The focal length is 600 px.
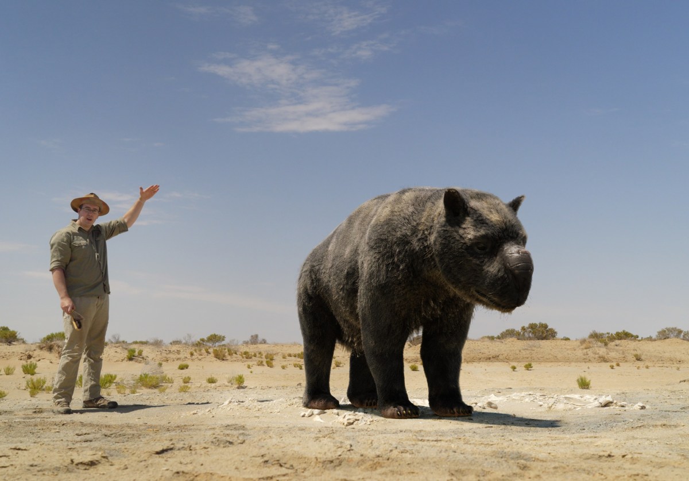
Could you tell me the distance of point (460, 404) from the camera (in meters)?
7.09

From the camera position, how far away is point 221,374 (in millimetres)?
18312

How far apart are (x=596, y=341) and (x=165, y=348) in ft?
70.5

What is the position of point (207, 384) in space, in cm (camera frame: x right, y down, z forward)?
(-341, 359, 1490)

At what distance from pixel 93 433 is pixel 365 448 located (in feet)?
10.0

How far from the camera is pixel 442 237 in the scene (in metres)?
6.36

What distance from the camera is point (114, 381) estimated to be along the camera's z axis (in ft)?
50.9

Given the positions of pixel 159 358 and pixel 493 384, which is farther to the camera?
pixel 159 358

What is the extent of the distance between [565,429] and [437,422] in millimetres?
1325

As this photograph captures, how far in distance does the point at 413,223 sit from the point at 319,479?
3525 mm

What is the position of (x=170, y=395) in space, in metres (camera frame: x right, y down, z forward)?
(-3.32, 2.95, 11.44)

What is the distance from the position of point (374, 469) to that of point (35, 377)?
14.7 metres

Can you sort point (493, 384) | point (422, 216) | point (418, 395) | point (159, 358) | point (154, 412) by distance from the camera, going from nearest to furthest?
point (422, 216), point (154, 412), point (418, 395), point (493, 384), point (159, 358)

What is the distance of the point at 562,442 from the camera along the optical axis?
5227 mm

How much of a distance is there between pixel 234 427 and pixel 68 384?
3.91m

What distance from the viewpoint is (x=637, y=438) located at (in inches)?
216

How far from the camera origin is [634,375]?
17.3 meters

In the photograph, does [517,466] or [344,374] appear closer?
[517,466]

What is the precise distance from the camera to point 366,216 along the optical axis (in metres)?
7.72

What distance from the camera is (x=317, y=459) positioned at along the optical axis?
4.33 meters

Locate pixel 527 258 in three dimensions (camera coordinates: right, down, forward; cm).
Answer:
(180, 18, 591)

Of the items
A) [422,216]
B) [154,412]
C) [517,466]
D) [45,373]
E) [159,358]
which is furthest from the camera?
[159,358]

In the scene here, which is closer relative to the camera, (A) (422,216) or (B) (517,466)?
(B) (517,466)
